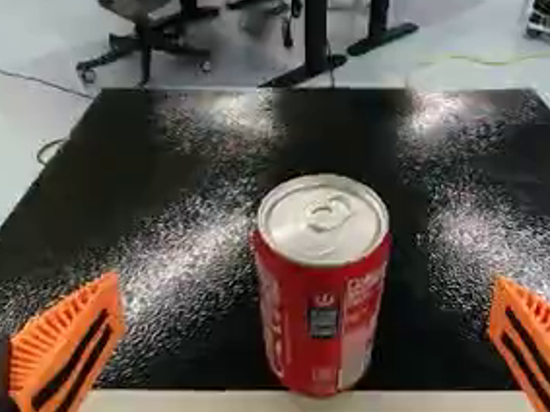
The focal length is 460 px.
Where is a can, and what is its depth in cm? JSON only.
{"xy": [323, 228], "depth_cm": 18.8}
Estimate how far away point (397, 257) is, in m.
0.31
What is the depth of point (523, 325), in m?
0.15
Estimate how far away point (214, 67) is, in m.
2.43
